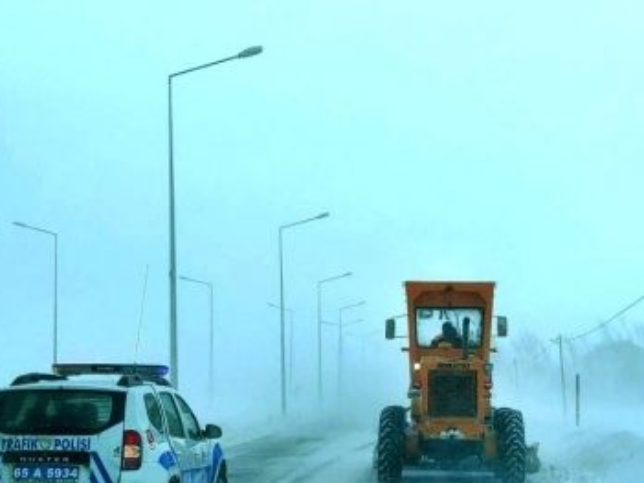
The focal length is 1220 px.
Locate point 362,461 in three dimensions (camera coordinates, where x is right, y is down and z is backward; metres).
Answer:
(0.94, 5.08, -28.18)

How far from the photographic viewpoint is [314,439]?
39604 millimetres

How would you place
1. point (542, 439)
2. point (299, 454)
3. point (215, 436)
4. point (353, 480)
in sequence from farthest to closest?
1. point (542, 439)
2. point (299, 454)
3. point (353, 480)
4. point (215, 436)

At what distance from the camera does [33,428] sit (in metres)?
11.7

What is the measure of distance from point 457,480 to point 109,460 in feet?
43.6

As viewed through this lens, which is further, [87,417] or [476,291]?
[476,291]

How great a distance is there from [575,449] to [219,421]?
26343 mm

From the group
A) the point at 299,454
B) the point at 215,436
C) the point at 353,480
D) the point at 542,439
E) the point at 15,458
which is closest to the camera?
the point at 15,458

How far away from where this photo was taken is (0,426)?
1171 cm

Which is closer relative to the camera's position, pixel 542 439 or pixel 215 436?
pixel 215 436

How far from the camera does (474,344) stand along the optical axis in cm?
2361

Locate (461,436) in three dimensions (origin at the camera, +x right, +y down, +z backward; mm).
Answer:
(2582, 3604, -22511)

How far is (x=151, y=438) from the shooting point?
12.0 m

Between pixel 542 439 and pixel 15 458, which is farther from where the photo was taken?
pixel 542 439

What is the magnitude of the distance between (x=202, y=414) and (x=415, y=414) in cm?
4102

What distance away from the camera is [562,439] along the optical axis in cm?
3652

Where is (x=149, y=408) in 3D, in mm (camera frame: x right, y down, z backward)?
(-1740, 1691, -12469)

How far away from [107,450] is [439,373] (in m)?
12.2

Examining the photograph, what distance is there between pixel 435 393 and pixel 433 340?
4.21 ft

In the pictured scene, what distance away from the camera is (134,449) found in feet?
38.2

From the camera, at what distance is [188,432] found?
1380cm

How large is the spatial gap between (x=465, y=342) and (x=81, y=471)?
511 inches

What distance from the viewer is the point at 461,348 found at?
76.8 feet
